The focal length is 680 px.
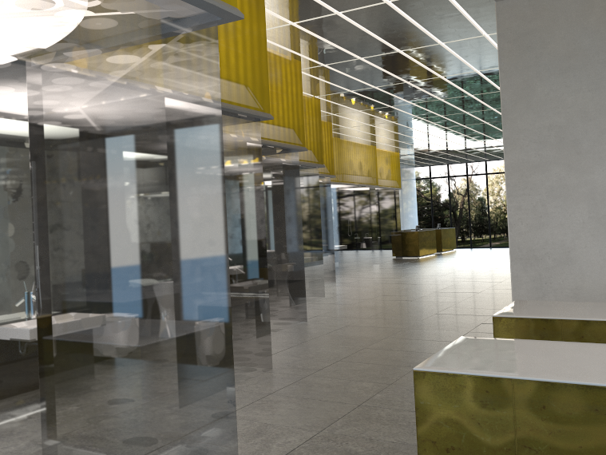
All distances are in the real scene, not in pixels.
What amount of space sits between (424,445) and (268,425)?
2886 mm

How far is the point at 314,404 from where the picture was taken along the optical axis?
8.61m

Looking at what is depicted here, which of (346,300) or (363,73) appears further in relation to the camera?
(346,300)

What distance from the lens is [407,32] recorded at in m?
14.1

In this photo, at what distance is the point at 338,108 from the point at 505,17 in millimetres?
12320

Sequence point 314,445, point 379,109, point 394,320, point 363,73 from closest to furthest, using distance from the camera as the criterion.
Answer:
point 314,445 → point 394,320 → point 363,73 → point 379,109

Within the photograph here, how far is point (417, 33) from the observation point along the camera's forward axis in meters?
14.3

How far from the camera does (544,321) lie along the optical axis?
25.3 feet

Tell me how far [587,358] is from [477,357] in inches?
28.6

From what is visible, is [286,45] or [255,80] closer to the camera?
[255,80]

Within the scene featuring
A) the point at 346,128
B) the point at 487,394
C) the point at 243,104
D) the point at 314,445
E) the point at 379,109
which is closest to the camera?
the point at 487,394

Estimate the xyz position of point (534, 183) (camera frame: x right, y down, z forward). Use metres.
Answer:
(3.22, -0.64, 10.69)

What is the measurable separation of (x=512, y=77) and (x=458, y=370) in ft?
22.2

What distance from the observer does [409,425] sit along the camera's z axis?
25.6 ft

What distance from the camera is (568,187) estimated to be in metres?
10.5

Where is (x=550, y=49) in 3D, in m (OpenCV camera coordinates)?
(3.41, -2.53, 10.55)

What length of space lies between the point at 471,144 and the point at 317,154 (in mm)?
19247

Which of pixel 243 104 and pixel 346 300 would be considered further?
pixel 346 300

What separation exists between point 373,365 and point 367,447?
3.98 metres

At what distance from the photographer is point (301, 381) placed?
32.3ft

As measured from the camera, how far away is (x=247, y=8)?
10137 millimetres

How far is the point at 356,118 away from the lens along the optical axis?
83.3 feet

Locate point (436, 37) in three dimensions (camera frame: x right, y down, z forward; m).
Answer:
(2.65, -3.89, 14.71)
